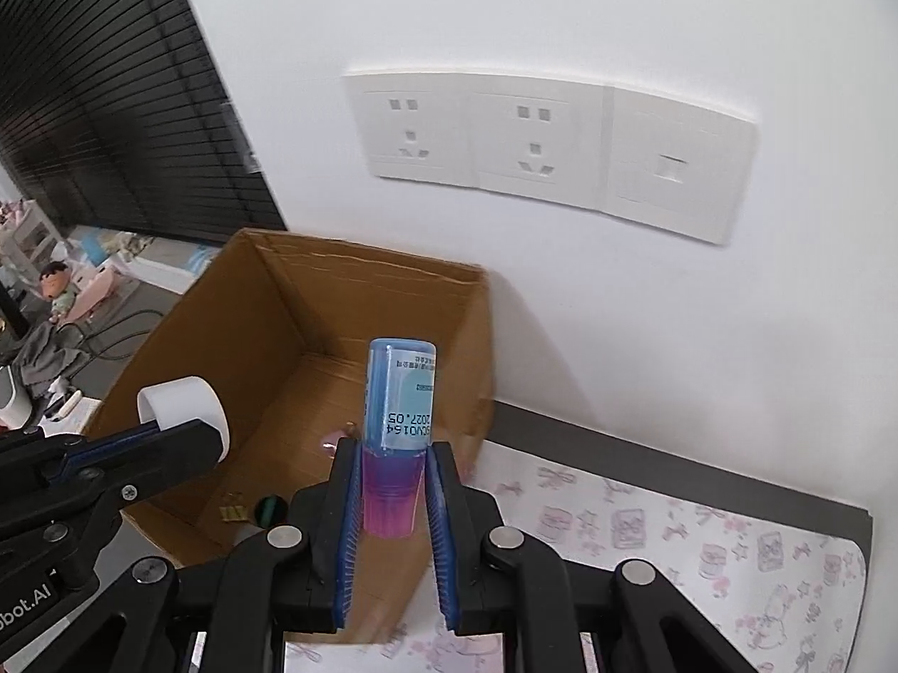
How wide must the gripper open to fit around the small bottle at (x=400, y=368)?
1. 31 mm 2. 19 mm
2
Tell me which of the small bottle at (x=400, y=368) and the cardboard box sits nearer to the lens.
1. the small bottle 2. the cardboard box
1
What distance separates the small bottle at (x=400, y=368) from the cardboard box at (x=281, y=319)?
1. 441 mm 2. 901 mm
1
